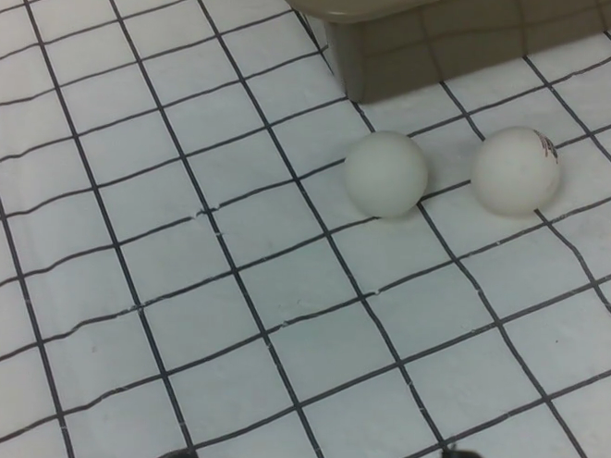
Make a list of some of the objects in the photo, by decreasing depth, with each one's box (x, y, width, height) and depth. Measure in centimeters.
- white ball: [344, 131, 85, 87], 38.7 cm
- white ball: [471, 127, 91, 90], 37.9 cm

